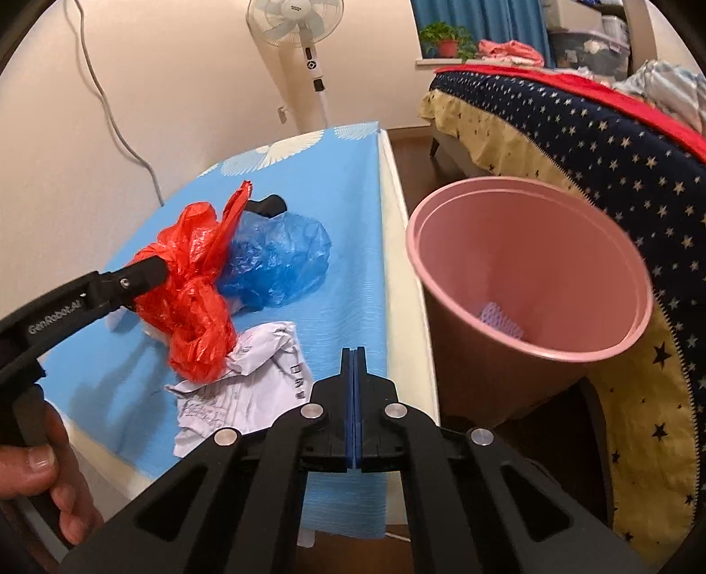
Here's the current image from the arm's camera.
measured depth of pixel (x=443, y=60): 1111 mm.
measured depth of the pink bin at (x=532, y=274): 329 mm.
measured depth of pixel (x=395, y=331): 158 mm.
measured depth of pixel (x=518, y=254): 329 mm.
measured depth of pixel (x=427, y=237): 265 mm.
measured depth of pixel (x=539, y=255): 308 mm.
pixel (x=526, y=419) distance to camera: 341 mm.
